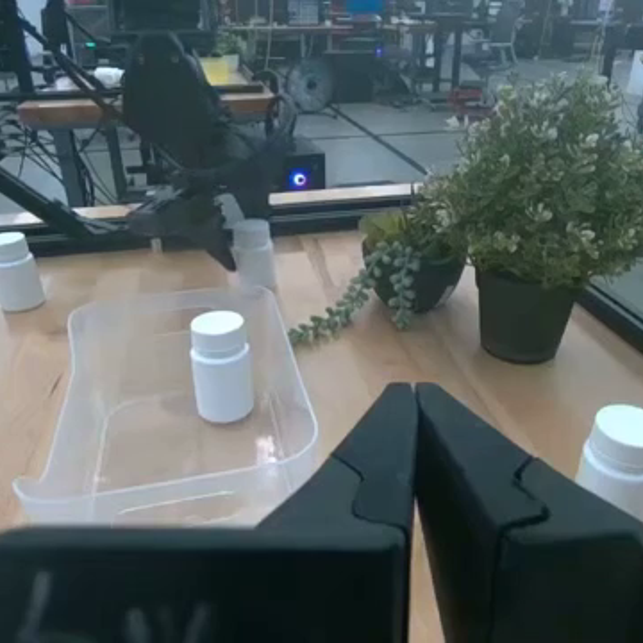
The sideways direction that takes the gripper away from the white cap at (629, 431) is left.
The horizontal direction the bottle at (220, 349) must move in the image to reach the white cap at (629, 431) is right.
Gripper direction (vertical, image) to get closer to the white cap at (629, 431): down.
